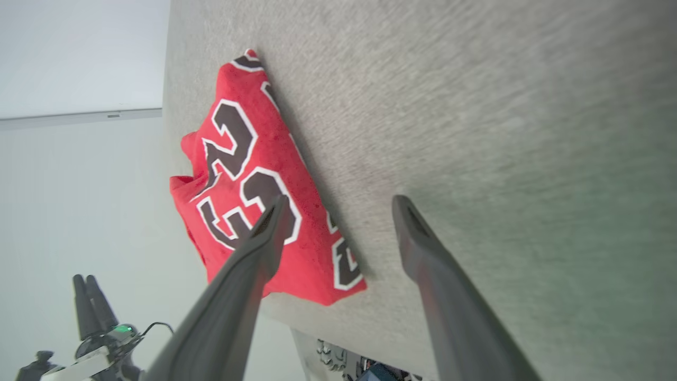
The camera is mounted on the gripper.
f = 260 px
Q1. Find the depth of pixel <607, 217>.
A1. approx. 6.7 centimeters

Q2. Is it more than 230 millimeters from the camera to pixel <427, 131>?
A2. no

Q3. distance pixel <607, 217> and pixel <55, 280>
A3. approx. 107.4 centimeters

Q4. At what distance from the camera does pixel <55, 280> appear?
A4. approx. 67.1 centimeters

